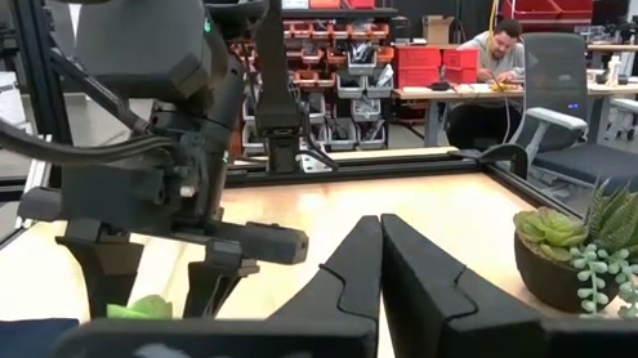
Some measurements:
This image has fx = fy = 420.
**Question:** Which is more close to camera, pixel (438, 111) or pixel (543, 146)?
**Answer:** pixel (543, 146)

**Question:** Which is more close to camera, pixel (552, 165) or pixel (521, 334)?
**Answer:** pixel (521, 334)

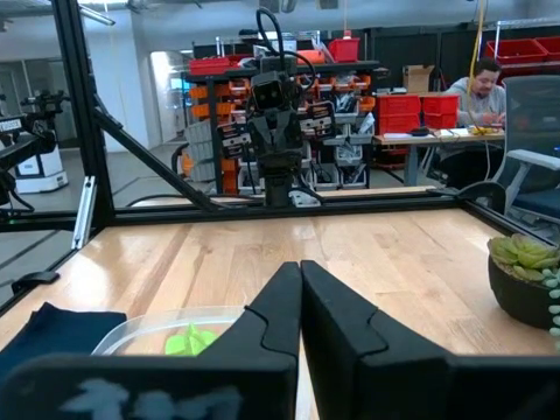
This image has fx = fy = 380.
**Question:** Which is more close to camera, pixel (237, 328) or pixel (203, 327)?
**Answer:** pixel (237, 328)

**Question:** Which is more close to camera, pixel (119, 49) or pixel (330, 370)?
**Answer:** pixel (330, 370)

